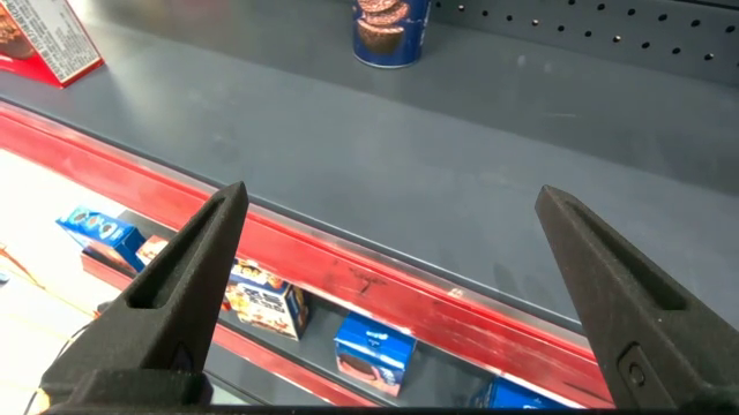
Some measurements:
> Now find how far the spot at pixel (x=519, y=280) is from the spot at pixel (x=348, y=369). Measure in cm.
approx 33.7 centimeters
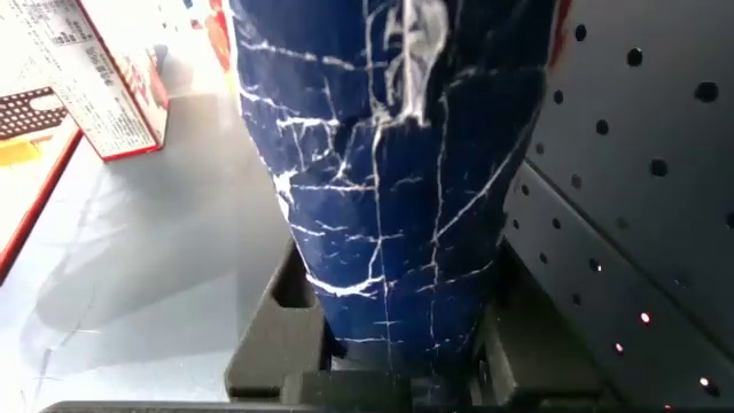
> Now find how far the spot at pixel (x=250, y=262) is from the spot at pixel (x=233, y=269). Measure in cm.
approx 1.0 centimeters
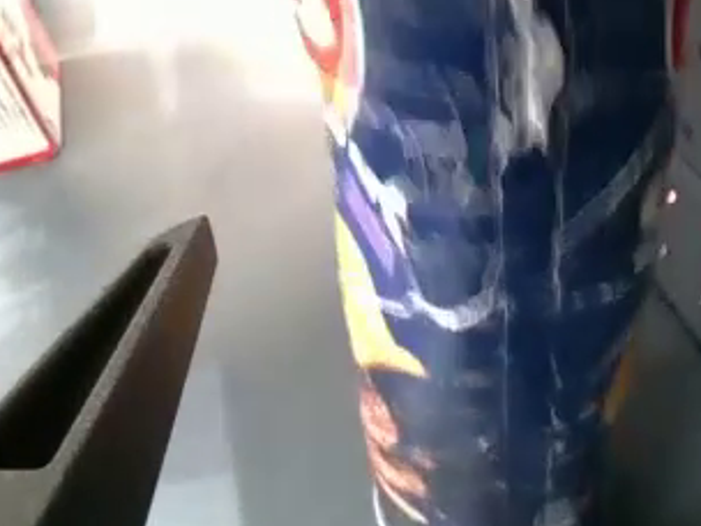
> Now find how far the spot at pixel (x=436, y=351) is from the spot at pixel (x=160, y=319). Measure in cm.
approx 5.2 centimeters
